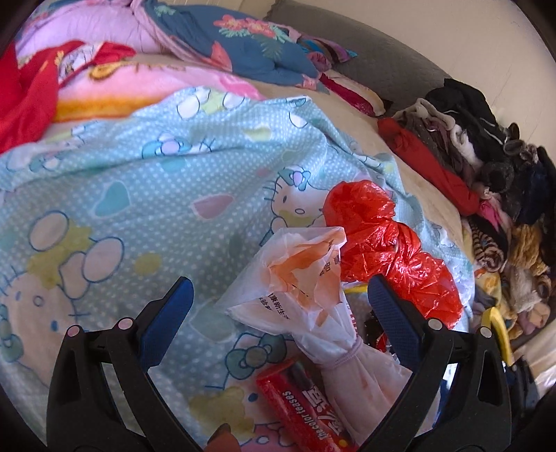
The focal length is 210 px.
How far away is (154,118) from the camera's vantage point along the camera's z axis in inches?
6.87

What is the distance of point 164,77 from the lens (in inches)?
7.79

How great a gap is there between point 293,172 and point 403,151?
24.12 inches

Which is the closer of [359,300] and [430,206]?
[359,300]

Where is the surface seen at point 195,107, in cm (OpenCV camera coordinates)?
(-9.8, -13.5, 21.4)

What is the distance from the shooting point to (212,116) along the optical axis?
0.730 feet

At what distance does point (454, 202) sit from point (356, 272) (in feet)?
2.678

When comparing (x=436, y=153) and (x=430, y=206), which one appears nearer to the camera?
(x=430, y=206)

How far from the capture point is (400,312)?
7.4 centimetres

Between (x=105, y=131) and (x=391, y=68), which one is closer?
(x=105, y=131)

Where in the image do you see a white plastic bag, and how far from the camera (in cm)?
(299, 278), 10.5 cm

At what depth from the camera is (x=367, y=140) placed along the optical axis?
57.1 cm

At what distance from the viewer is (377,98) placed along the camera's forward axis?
1050 mm

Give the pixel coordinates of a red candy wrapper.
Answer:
(306, 406)

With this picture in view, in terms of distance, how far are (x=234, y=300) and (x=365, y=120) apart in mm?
905

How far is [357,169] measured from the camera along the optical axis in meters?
0.298

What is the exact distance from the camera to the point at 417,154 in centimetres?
60.0

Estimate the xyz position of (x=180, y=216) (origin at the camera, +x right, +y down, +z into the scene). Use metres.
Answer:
(-0.073, -0.004, 0.149)

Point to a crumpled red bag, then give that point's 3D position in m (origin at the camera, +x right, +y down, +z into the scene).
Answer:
[388,250], at (0.073, 0.019, 0.127)

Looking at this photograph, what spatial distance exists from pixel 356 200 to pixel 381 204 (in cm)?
1.9
